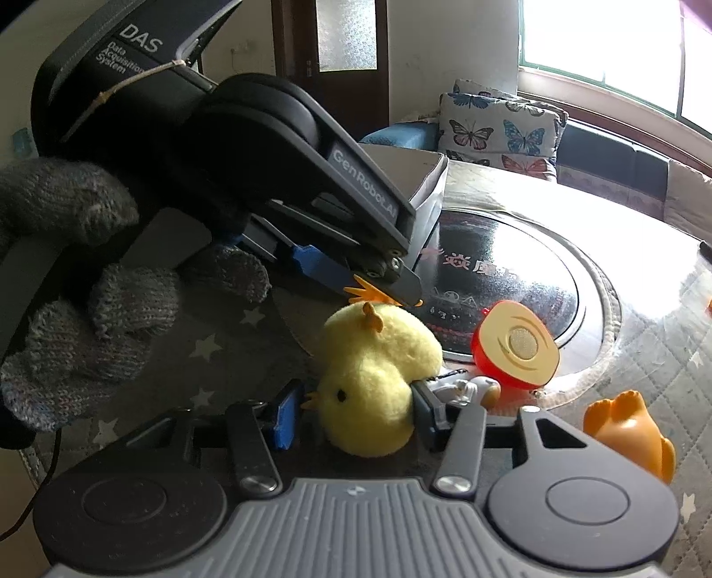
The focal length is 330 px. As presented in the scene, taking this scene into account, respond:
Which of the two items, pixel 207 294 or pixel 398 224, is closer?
pixel 398 224

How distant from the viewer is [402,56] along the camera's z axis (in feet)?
4.96

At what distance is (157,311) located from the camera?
9.2 cm

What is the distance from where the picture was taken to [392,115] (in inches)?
70.00

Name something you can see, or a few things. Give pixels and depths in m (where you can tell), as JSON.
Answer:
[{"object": "white wall", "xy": [450, 39], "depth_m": 1.340}, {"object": "frosted glass panel", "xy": [347, 35]}]

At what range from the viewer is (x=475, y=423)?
83 mm

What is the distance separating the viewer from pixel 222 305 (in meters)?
0.24

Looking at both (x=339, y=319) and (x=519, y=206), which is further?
(x=519, y=206)

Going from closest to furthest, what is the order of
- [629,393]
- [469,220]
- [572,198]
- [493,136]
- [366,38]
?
1. [629,393]
2. [469,220]
3. [572,198]
4. [493,136]
5. [366,38]

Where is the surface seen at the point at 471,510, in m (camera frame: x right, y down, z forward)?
(0.020, 0.036, 0.048)

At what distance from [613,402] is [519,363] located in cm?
6.1

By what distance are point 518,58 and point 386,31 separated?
0.78 metres

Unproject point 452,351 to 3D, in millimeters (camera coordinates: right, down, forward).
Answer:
(63, 28, 208)

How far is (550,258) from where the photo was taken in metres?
0.29

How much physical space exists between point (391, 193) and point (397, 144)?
1211 millimetres

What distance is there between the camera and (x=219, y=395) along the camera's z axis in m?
0.18

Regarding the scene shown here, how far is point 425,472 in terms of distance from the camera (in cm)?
14.4

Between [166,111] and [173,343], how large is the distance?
7.24 inches
